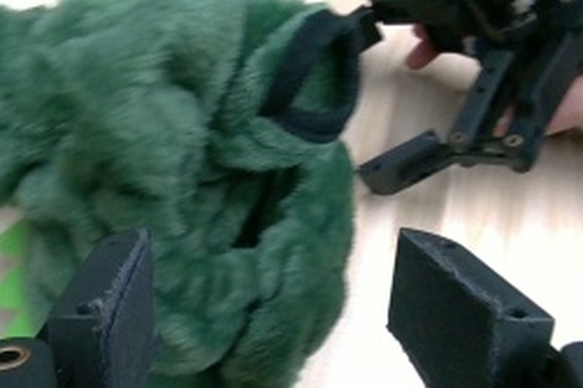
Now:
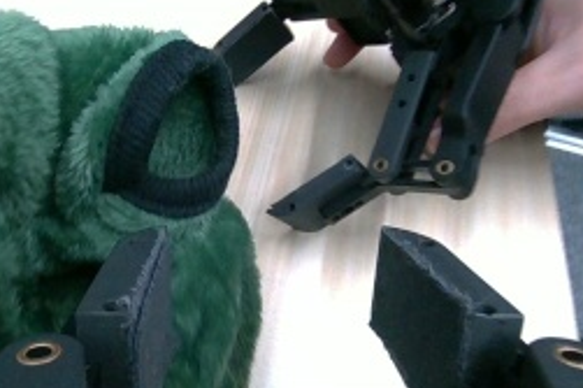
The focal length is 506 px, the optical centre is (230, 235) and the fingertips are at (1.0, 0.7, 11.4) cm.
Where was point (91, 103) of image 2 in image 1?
[261, 45]
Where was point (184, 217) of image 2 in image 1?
[315, 141]
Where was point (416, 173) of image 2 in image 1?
[487, 147]
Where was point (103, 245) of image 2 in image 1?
[253, 153]
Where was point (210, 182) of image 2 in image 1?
[335, 120]
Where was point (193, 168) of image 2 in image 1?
[323, 109]
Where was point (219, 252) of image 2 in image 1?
[331, 178]
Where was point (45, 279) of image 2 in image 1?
[200, 182]
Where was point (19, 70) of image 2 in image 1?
[226, 10]
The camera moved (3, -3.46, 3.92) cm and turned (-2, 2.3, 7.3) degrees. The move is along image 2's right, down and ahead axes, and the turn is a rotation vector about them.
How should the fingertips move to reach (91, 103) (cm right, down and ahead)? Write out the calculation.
Match in image 1: (261, 45)
Lens distortion: small
With the camera's turn undone = (261, 45) rotated by (2, -2.3, -7.3) degrees = (215, 24)
Parallax in x = 215 - 91 = 124 px
Pixels from centre = 215 - 230 = -15 px
Depth = (focal length * move right - pixels from centre * move ahead) / parallax = (506 * 3 - (-15) * 3.92) / 124 = (1518 - (-58.8)) / 124 = 1576.8 / 124 = 12.7 cm
Right of the camera = (x - centre x) * depth / focal length = (91 - 230) * 12.7 / 506 = -3.5 cm
Down from the camera = (y - centre y) * depth / focal length = (103 - 235) * 12.7 / 506 = -3.3 cm
Offset = (right, down, depth) - fingertips = (-3.5, -3.3, 12.7) - (1.0, 0.7, 11.4) = (-4.5, -4.0, 1.3) cm
If I closed now, would that point be between the fingertips? no
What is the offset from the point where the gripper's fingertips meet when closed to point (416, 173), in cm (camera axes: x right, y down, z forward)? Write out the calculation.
Match in image 1: (487, 147)
Lens distortion: small
With the camera's turn undone = (487, 147) rotated by (2, -2.3, -7.3) degrees = (450, 100)
Parallax in y = 100 - 173 = -73 px
Pixels from centre = 100 - 235 = -135 px
Depth = (focal length * move down - pixels from centre * move ahead) / parallax = (506 * (-3.46) - (-135) * 3.92) / (-73) = (-1750.76 - (-529.2)) / (-73) = -1221.56 / (-73) = 16.7 cm
Right of the camera = (x - centre x) * depth / focal length = (416 - 230) * 16.7 / 506 = 6.1 cm
Down from the camera = (y - centre y) * depth / focal length = (173 - 235) * 16.7 / 506 = -2.0 cm
Offset = (right, down, depth) - fingertips = (6.1, -2.0, 16.7) - (1.0, 0.7, 11.4) = (5.1, -2.7, 5.3) cm
If I closed now, would that point be between the fingertips? no
